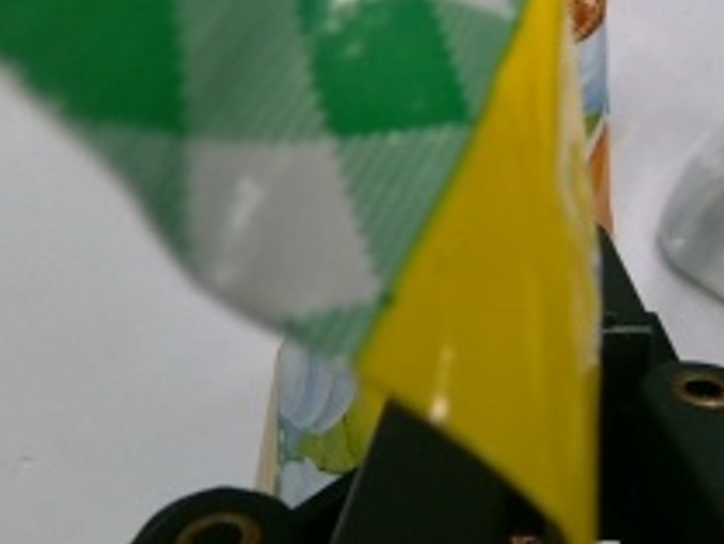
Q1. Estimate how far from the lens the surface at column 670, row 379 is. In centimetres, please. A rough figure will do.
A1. Roughly 7 cm.

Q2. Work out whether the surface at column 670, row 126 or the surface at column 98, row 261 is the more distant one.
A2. Farther: the surface at column 670, row 126

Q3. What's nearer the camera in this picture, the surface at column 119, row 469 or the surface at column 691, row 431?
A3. Closer: the surface at column 691, row 431

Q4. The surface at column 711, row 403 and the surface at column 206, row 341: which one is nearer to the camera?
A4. The surface at column 711, row 403 sits closer.

